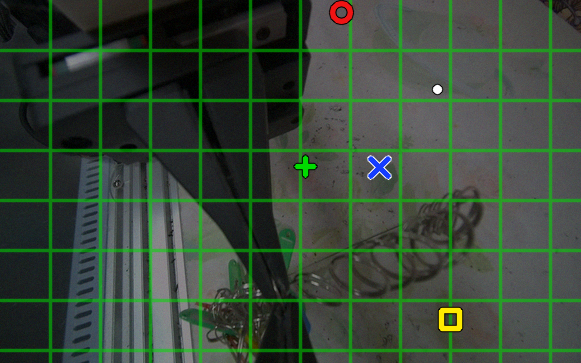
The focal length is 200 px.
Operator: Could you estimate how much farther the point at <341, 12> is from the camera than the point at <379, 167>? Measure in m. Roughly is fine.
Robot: 0.12
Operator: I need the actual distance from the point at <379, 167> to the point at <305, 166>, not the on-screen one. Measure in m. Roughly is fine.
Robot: 0.10
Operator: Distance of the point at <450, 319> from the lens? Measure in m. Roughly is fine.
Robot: 0.21
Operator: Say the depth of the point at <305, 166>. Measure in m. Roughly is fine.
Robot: 0.28
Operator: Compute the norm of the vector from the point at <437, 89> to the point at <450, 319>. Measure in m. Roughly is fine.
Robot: 0.30
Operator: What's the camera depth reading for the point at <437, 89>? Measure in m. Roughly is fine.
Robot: 0.32
